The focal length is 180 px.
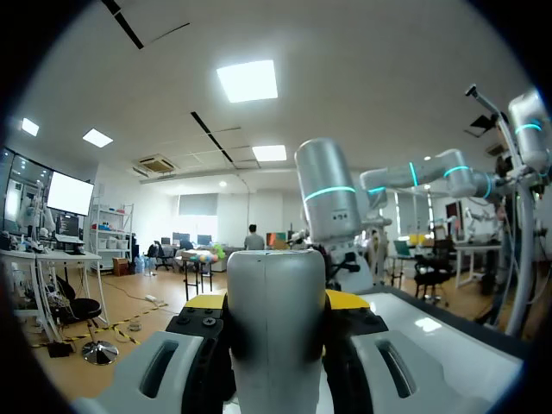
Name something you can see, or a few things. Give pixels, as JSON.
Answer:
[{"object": "grey probe", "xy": [277, 318]}]

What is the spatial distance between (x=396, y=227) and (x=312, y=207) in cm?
530.6

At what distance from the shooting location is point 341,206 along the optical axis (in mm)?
278

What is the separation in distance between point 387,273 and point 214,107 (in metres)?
3.61

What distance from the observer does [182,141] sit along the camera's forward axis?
2655 mm

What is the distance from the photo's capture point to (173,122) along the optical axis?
2.10 meters

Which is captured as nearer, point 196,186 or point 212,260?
point 212,260

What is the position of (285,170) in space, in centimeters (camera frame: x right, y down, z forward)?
(12.3, -96.4, 400.8)

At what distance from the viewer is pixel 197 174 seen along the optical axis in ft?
13.41

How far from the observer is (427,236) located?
11.754ft

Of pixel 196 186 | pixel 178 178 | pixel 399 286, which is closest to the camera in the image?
pixel 399 286

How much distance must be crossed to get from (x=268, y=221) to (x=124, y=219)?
408.3cm

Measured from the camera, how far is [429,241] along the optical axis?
3.33 metres

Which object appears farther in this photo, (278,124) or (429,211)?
(429,211)

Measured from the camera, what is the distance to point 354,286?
249mm

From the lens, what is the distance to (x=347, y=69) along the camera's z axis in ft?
4.51

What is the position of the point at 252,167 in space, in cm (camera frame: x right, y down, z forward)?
(-64.1, -104.3, 404.7)

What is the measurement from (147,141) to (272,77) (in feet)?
8.13
